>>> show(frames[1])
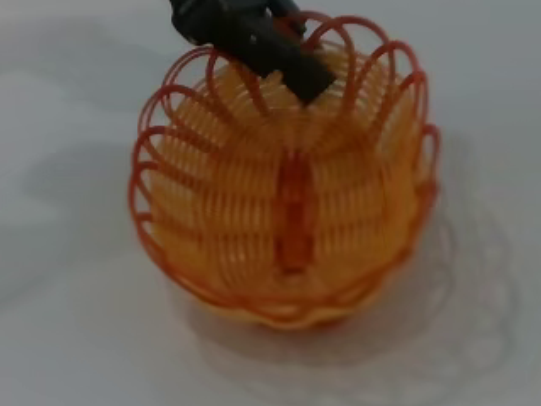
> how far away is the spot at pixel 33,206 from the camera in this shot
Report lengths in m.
~0.517m
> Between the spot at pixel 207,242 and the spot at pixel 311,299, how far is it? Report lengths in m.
~0.054m
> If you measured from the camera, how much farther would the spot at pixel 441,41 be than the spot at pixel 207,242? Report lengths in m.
~0.218m
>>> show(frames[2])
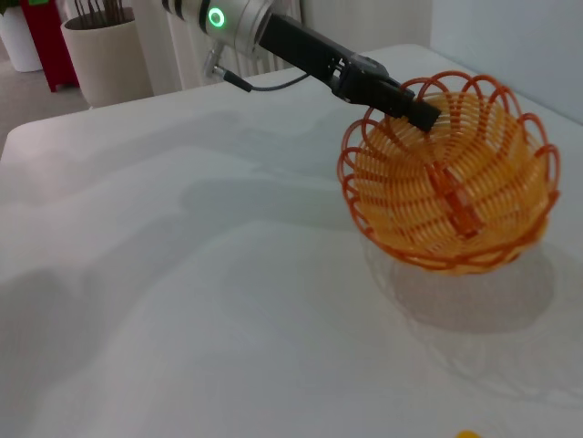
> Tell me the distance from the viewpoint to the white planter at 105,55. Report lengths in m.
~1.807m
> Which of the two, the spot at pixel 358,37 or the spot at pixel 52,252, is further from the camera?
The spot at pixel 358,37
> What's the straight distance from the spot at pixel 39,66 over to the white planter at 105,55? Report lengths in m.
~1.180m
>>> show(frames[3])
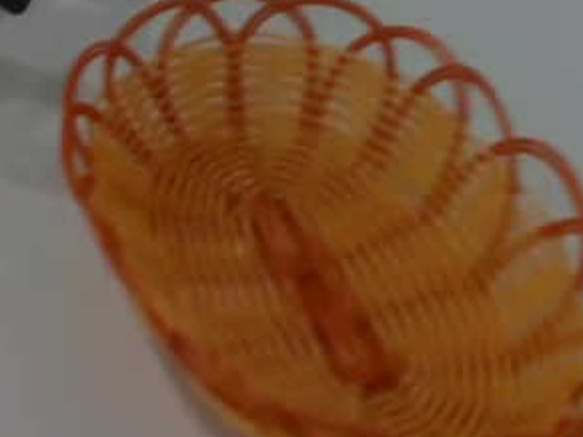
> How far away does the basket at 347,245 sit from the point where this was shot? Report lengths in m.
~0.369m
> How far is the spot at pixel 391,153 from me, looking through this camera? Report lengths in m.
~0.385m
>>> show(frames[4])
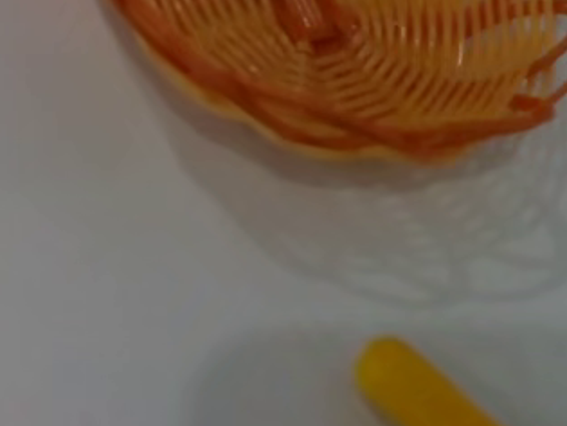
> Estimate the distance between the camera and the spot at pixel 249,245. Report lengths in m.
~0.250m
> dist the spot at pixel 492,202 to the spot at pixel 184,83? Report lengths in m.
~0.085m
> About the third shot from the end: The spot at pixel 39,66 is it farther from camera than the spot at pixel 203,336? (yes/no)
Yes
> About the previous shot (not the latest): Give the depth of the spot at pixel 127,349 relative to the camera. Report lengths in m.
~0.335m
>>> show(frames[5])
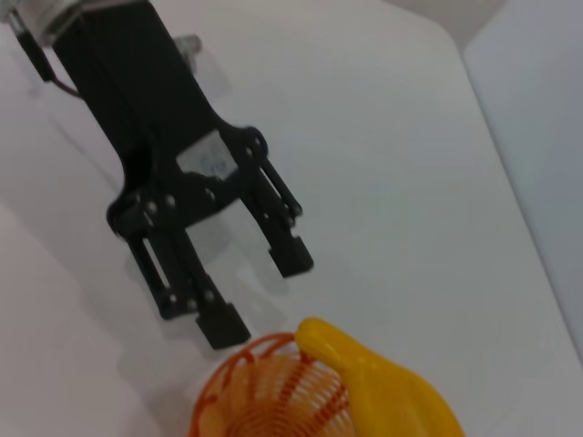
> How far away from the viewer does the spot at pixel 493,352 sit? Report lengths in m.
~0.406m
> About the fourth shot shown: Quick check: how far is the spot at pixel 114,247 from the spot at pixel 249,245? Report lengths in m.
~0.030m
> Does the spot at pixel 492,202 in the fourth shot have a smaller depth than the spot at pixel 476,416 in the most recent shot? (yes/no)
Yes
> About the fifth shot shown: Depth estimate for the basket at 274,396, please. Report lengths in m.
~0.300m
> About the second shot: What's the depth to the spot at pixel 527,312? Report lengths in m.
~0.374m
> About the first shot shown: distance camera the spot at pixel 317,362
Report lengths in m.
~0.405m
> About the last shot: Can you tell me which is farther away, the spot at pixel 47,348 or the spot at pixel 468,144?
The spot at pixel 468,144
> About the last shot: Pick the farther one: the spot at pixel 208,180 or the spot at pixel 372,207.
The spot at pixel 372,207
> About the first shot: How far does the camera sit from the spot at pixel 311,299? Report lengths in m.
~0.410m
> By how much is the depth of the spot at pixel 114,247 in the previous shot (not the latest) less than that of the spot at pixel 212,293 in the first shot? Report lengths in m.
0.166m
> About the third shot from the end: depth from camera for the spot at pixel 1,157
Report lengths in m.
~0.392m
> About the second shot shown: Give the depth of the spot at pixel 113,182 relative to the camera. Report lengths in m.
~0.592m
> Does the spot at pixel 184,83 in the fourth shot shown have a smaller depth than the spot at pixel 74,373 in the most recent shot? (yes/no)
Yes
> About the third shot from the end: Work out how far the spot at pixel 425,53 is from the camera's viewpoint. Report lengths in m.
~0.447m
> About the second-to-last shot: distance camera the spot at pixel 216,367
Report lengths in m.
~0.236m
